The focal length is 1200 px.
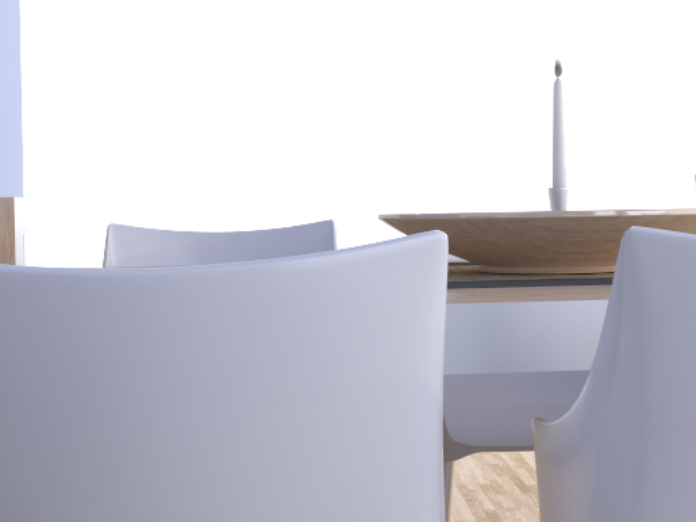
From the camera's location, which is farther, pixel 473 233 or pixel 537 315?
pixel 473 233

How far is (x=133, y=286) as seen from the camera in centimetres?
82

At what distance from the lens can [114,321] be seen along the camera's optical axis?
32.4 inches

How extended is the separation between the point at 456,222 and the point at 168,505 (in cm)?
69

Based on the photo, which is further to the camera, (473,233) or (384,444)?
(473,233)

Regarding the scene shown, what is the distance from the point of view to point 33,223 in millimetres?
2123

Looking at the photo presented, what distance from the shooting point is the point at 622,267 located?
91 centimetres

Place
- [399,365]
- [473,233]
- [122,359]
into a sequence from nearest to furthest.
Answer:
[122,359], [399,365], [473,233]

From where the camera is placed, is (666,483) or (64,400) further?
(666,483)

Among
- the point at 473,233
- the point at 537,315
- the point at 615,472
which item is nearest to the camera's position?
the point at 615,472

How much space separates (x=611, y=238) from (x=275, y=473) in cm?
71

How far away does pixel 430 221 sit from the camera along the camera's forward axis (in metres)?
1.49

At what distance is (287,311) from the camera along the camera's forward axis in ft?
2.76

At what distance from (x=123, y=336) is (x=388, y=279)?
19 cm

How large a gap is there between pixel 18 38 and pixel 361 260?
3.49 metres

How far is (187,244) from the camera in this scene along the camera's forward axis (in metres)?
2.40

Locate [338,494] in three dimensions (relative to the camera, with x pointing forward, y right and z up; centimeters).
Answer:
(89, -1, -17)

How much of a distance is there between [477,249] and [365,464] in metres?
0.67

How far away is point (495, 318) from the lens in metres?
1.14

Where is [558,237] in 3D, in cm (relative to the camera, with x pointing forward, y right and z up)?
(144, 26, 3)

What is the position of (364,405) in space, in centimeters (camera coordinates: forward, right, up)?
(88, 1, -11)

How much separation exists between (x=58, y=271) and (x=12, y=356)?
0.07 meters

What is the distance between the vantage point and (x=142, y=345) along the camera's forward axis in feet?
2.72
